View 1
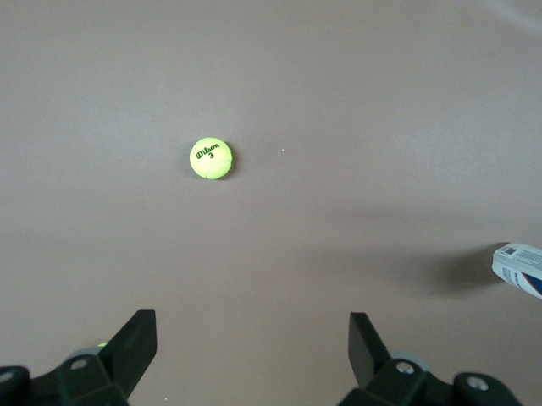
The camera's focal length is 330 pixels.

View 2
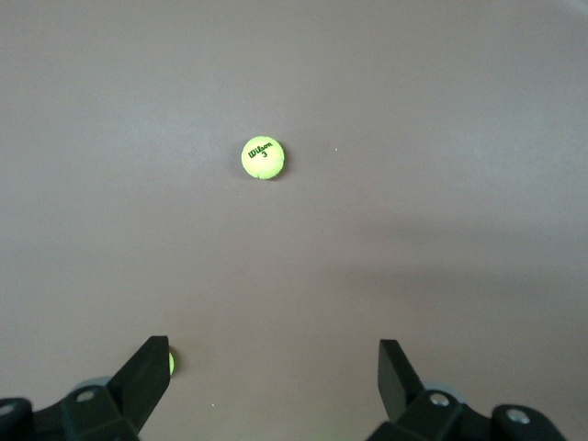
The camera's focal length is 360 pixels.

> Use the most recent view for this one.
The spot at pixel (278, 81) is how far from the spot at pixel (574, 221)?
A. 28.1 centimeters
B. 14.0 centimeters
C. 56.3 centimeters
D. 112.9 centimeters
C
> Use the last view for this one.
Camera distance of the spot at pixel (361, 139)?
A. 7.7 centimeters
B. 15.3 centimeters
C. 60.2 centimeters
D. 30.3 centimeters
C
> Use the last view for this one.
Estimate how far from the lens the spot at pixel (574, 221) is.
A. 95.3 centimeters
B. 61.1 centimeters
B
